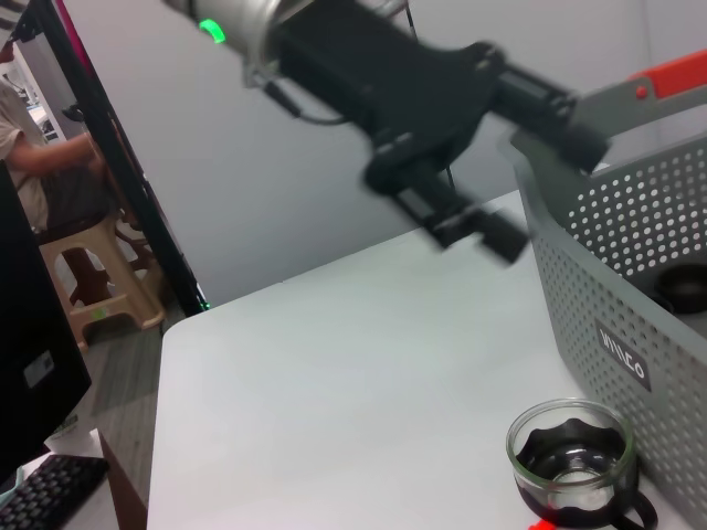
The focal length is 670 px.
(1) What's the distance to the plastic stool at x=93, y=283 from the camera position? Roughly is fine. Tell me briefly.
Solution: 2.7 m.
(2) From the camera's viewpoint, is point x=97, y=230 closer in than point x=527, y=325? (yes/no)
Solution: no
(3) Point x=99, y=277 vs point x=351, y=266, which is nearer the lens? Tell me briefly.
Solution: Point x=351, y=266.
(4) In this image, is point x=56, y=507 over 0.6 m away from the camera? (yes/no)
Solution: yes
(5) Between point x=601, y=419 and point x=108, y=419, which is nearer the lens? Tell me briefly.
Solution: Pretty sure it's point x=601, y=419.
